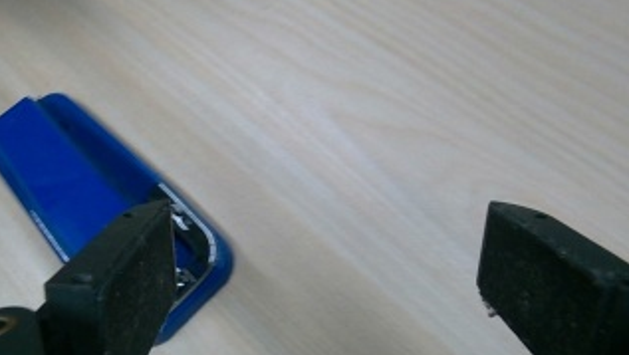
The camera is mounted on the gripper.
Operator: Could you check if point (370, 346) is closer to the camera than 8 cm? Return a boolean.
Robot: false
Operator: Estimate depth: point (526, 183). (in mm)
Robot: It's about 205 mm away.
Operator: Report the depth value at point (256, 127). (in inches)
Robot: It's roughly 8.5 in from the lens.
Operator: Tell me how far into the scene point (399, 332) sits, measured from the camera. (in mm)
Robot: Maybe 177 mm.
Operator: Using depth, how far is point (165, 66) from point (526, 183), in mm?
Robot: Approximately 192 mm.
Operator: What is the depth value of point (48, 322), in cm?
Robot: About 6.2 cm.
